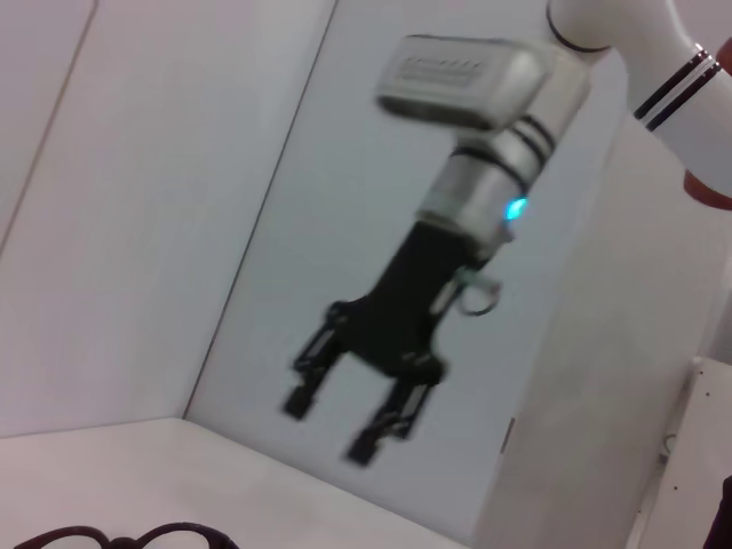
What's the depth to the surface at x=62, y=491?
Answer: Roughly 22.1 inches.
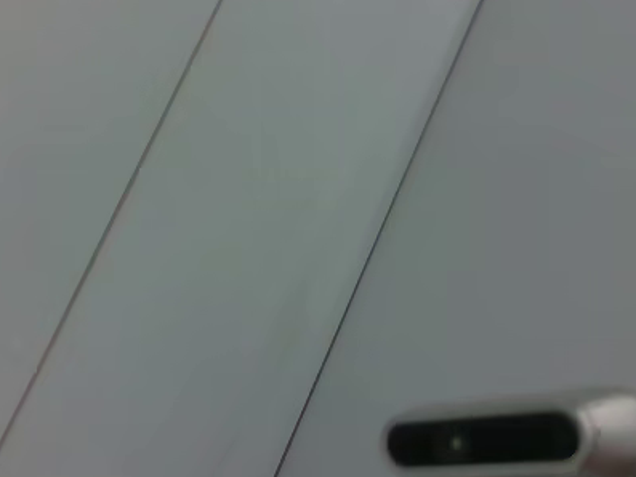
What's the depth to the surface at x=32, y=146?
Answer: Roughly 21.9 inches.
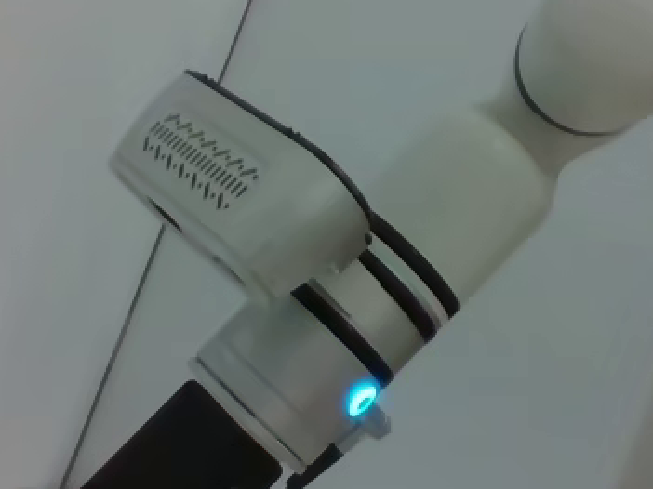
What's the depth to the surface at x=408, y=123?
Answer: Roughly 33.2 inches.
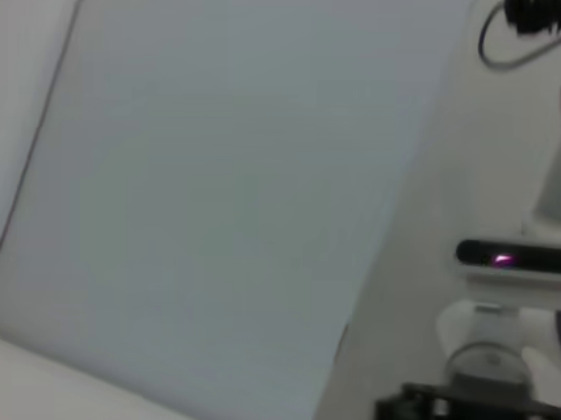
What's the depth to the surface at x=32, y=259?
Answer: Roughly 34.2 inches.
